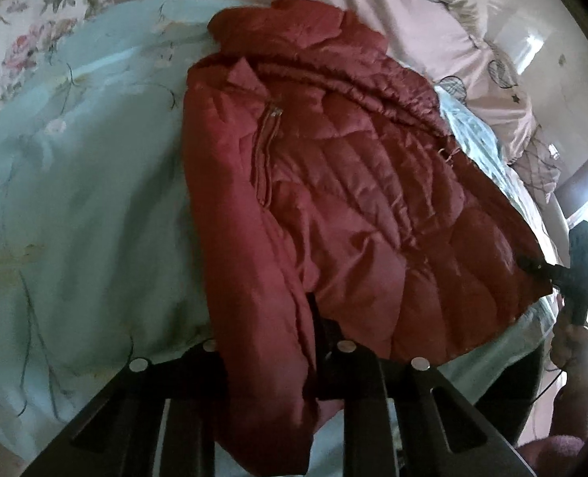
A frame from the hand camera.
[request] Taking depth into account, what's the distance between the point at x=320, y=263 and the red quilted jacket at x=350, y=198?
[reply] 7.2cm
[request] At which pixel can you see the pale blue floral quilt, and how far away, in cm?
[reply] x=75, y=214, 13.2cm
